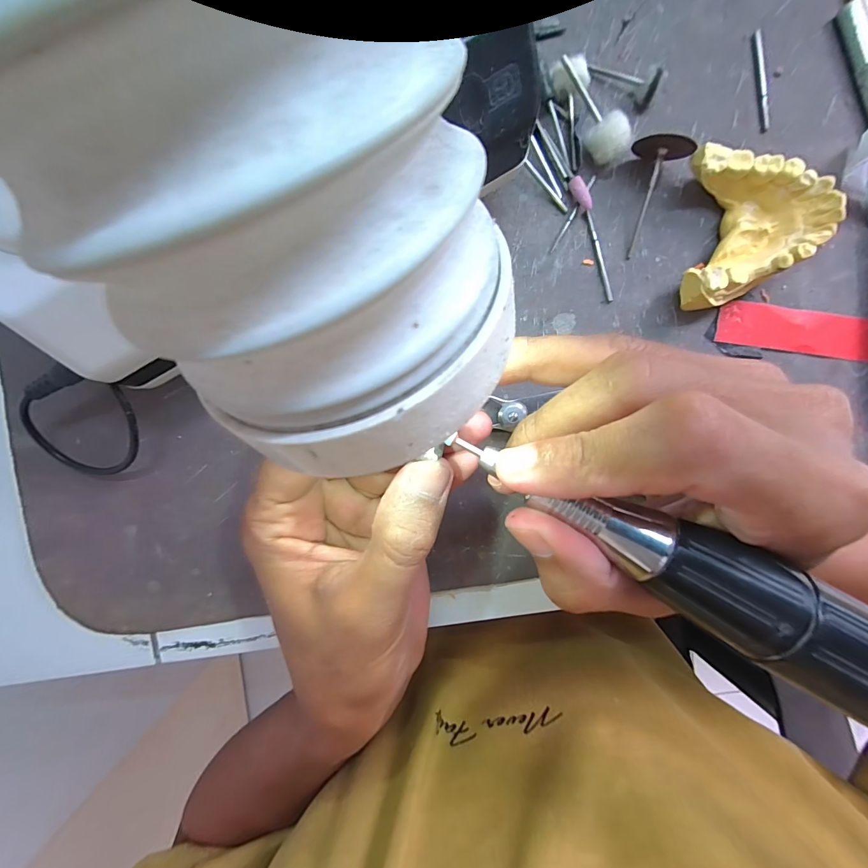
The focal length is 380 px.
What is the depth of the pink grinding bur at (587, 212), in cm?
17.9
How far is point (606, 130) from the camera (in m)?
0.164
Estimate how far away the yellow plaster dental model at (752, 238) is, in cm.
16.9
